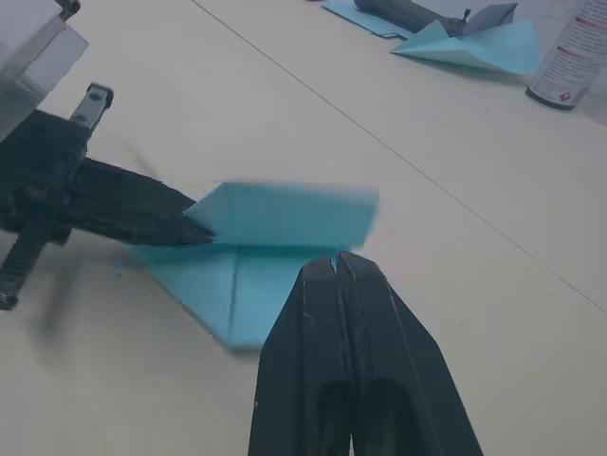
farther item, the point at x=457, y=211 vs the point at x=363, y=311: point at x=457, y=211
the point at x=406, y=167 camera depth (millimetres): 334
camera-to-point at x=68, y=403 distance (millimetres): 158
